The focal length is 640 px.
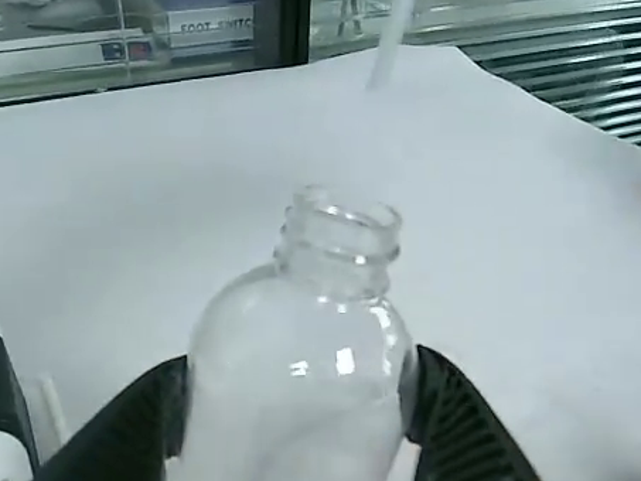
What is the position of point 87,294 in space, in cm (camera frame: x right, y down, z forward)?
(-13.6, 3.2, 36.8)

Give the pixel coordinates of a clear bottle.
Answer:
(296, 343)

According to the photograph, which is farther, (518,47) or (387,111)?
(518,47)

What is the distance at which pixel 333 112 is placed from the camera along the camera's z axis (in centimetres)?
58.9

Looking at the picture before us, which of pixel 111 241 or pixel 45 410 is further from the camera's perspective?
pixel 111 241

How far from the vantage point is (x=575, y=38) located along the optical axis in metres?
0.866

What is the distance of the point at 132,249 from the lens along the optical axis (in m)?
0.406

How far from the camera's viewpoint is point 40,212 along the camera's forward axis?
43.9 centimetres

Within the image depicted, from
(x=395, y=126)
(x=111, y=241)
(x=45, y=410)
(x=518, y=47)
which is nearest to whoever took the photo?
(x=45, y=410)

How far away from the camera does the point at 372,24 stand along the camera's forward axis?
76.0cm

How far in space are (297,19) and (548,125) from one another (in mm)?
289

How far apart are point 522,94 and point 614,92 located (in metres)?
0.356

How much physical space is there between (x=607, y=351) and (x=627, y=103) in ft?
2.297

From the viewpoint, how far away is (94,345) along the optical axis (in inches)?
13.14

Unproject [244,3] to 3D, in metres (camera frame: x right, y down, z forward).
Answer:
(-0.083, -0.257, 0.707)

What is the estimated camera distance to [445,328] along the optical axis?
364 millimetres

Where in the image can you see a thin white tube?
(401, 2)

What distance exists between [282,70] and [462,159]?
0.241 m

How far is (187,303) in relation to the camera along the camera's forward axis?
36.5 centimetres
